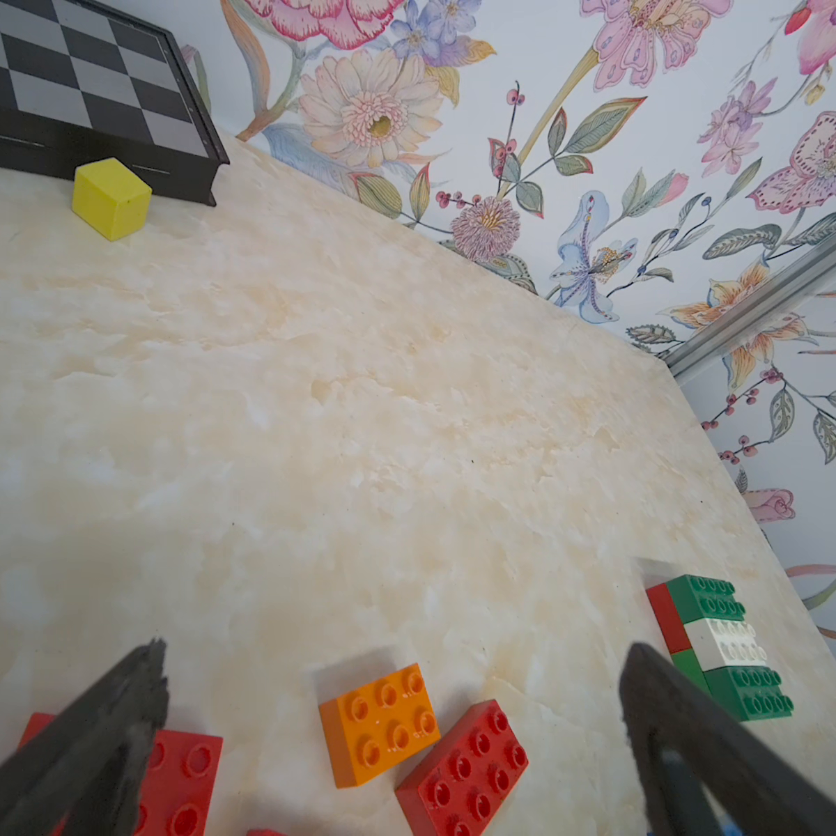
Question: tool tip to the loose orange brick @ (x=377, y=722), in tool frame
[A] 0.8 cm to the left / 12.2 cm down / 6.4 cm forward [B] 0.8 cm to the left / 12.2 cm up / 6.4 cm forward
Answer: [A]

